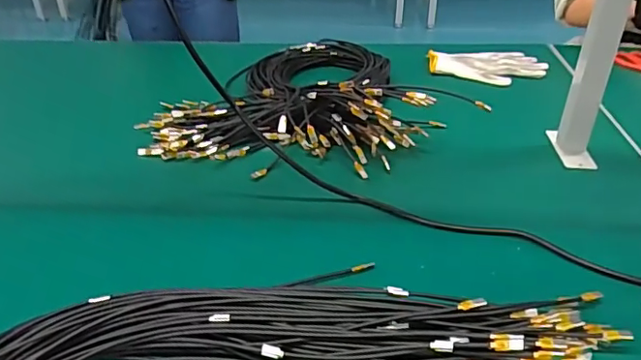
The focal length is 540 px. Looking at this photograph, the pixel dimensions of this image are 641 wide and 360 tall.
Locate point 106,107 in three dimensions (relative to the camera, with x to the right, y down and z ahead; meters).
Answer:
(-0.603, -0.204, 1.536)

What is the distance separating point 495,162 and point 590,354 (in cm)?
33.6

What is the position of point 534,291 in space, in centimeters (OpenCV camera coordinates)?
(20.6, 10.8, 52.3)

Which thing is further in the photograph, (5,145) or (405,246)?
(5,145)

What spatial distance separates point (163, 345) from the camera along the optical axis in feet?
1.460

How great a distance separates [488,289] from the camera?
0.528 meters

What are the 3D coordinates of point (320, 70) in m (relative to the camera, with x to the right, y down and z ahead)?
(-0.001, -0.203, 1.003)

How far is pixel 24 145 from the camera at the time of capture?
1263 mm

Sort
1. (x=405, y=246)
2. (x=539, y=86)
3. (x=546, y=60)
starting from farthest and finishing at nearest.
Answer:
(x=546, y=60) → (x=539, y=86) → (x=405, y=246)

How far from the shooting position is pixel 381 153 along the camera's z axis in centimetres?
70.5

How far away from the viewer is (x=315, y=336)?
0.427 m

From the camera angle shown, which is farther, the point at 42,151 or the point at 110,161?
the point at 110,161

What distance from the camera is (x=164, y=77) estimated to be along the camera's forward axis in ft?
5.502

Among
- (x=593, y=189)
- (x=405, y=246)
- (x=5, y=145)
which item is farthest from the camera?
(x=5, y=145)

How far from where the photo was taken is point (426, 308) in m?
0.447

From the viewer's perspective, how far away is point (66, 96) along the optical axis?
1.416m

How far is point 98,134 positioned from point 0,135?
320 mm

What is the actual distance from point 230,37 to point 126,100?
1.333ft

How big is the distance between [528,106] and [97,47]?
1.224 meters

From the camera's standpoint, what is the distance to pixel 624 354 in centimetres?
44.1

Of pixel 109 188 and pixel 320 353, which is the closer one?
pixel 320 353

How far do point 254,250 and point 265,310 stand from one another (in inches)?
11.17
